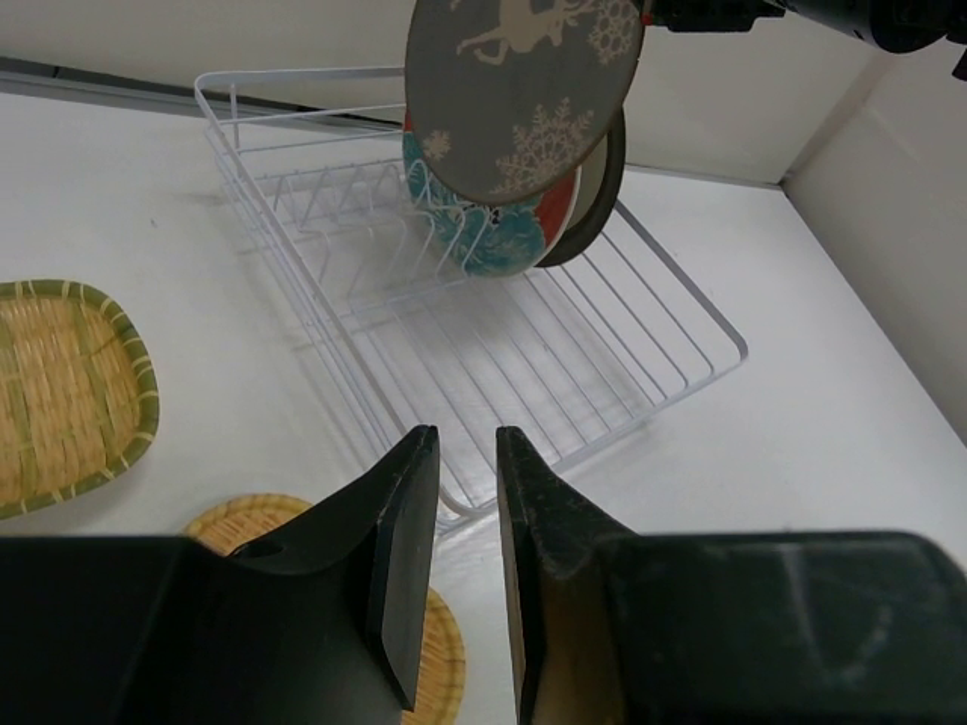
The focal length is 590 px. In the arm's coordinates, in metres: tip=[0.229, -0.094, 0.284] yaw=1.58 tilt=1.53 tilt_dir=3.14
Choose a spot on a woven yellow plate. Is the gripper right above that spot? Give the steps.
Woven yellow plate: at (250, 523)
Going straight down, the gripper lands at: (336, 656)
Offset right in the picture ≈ -0.066 m
Offset up in the picture ≈ 0.070 m
Picture right, in the arm's axes = (cos(yaw), sin(yaw)) = (cos(1.58), sin(1.58)) = (-0.009, 1.000)
Picture up, in the arm's axes = (-sin(yaw), cos(yaw)) = (-1.000, -0.009)
Move = offset right × picture right + offset up × picture up = -0.066 × (-0.009, 1.000) + 0.070 × (-1.000, -0.009) = (-0.069, -0.067) m
Goal = tip + move = (0.229, -0.094) + (-0.069, -0.067) = (0.160, -0.161) m
Distance to move = √((-0.069)² + (-0.067)²) = 0.096 m
Lined up (within 0.02 m)? 0.096 ≥ 0.02, so no
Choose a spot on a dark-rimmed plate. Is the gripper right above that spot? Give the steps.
Dark-rimmed plate: at (603, 189)
Going straight down, the gripper lands at: (336, 656)
Offset right in the picture ≈ 0.146 m
Offset up in the picture ≈ 0.325 m
Picture right, in the arm's axes = (cos(yaw), sin(yaw)) = (cos(1.58), sin(1.58)) = (-0.009, 1.000)
Picture up, in the arm's axes = (-sin(yaw), cos(yaw)) = (-1.000, -0.009)
Move = offset right × picture right + offset up × picture up = 0.146 × (-0.009, 1.000) + 0.325 × (-1.000, -0.009) = (-0.326, 0.143) m
Goal = tip + move = (0.229, -0.094) + (-0.326, 0.143) = (-0.097, 0.049) m
Distance to move = √((-0.326)² + 0.143²) = 0.356 m
Lined up (within 0.02 m)? 0.356 ≥ 0.02, so no
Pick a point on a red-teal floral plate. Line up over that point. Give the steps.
Red-teal floral plate: at (505, 234)
Going straight down, the gripper lands at: (336, 656)
Offset right in the picture ≈ 0.084 m
Offset up in the picture ≈ 0.317 m
Picture right, in the arm's axes = (cos(yaw), sin(yaw)) = (cos(1.58), sin(1.58)) = (-0.009, 1.000)
Picture up, in the arm's axes = (-sin(yaw), cos(yaw)) = (-1.000, -0.009)
Move = offset right × picture right + offset up × picture up = 0.084 × (-0.009, 1.000) + 0.317 × (-1.000, -0.009) = (-0.318, 0.081) m
Goal = tip + move = (0.229, -0.094) + (-0.318, 0.081) = (-0.089, -0.013) m
Distance to move = √((-0.318)² + 0.081²) = 0.328 m
Lined up before moving (within 0.02 m)? 0.328 ≥ 0.02, so no
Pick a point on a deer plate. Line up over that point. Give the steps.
Deer plate: at (522, 92)
Going straight down, the gripper lands at: (336, 656)
Offset right in the picture ≈ 0.051 m
Offset up in the picture ≈ 0.310 m
Picture right, in the arm's axes = (cos(yaw), sin(yaw)) = (cos(1.58), sin(1.58)) = (-0.009, 1.000)
Picture up, in the arm's axes = (-sin(yaw), cos(yaw)) = (-1.000, -0.009)
Move = offset right × picture right + offset up × picture up = 0.051 × (-0.009, 1.000) + 0.310 × (-1.000, -0.009) = (-0.310, 0.048) m
Goal = tip + move = (0.229, -0.094) + (-0.310, 0.048) = (-0.081, -0.046) m
Distance to move = √((-0.310)² + 0.048²) = 0.314 m
Lined up before moving (within 0.02 m)? 0.314 ≥ 0.02, so no
